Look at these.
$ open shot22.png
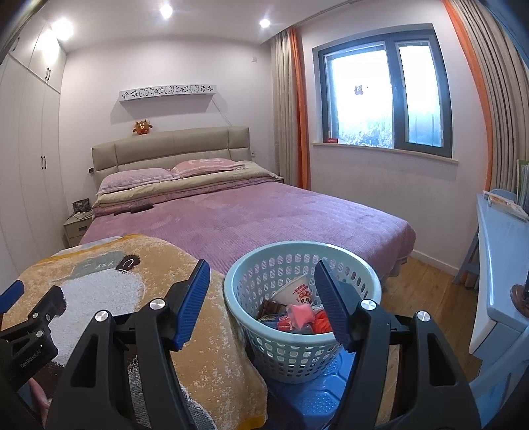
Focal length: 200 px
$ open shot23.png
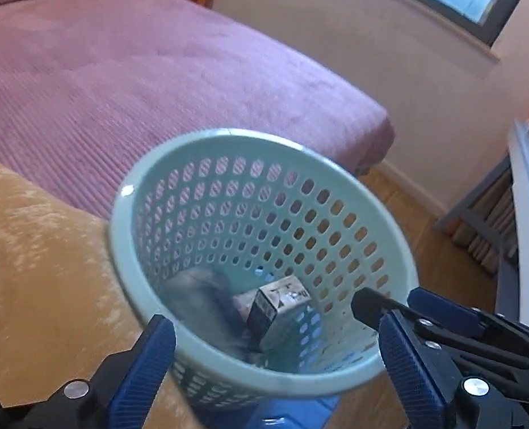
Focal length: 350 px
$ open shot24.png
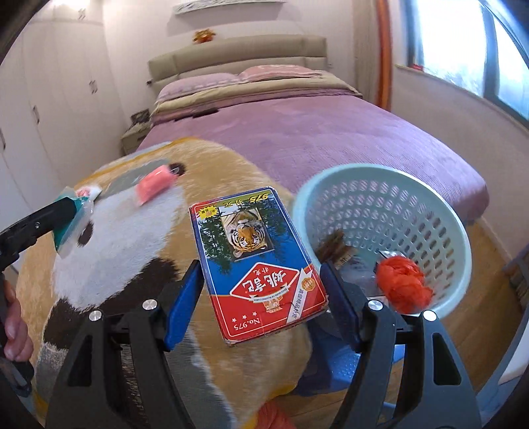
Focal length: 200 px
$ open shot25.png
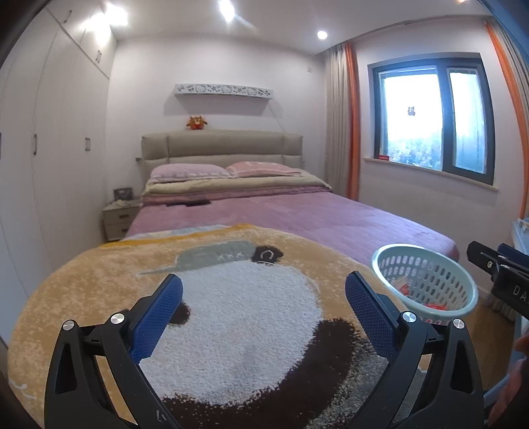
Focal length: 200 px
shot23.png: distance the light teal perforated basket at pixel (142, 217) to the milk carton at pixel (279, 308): 17 centimetres
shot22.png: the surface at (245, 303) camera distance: 38 centimetres
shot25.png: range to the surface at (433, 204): 144 centimetres
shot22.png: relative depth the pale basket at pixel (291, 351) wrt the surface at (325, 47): -150 centimetres
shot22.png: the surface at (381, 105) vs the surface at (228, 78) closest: the surface at (381, 105)
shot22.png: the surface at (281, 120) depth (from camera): 254 centimetres
